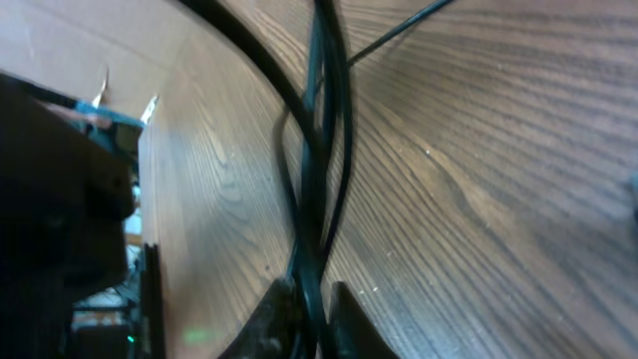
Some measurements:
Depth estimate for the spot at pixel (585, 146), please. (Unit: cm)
13.6

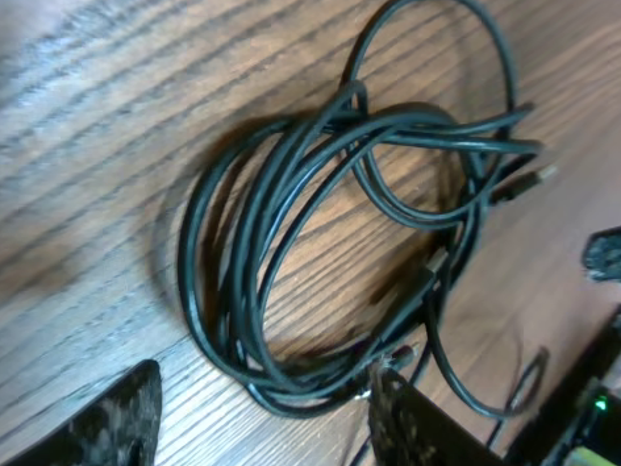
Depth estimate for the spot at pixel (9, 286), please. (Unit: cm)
9.2

